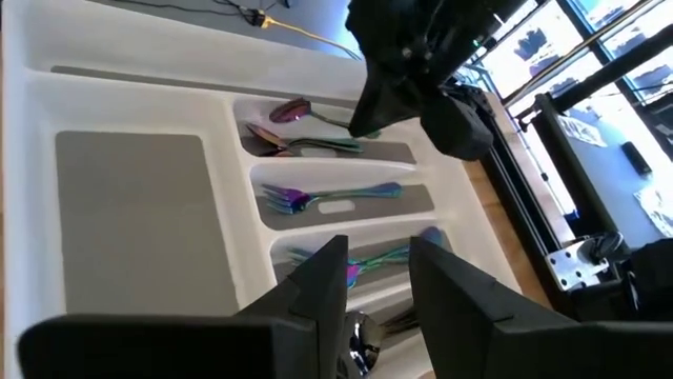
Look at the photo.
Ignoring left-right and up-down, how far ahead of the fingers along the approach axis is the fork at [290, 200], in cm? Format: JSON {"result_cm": 18.4}
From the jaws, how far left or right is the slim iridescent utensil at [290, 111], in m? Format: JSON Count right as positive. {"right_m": -0.058}
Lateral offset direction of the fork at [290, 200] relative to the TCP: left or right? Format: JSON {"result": "left"}
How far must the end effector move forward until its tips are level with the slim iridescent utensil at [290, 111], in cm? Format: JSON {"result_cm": 23.4}
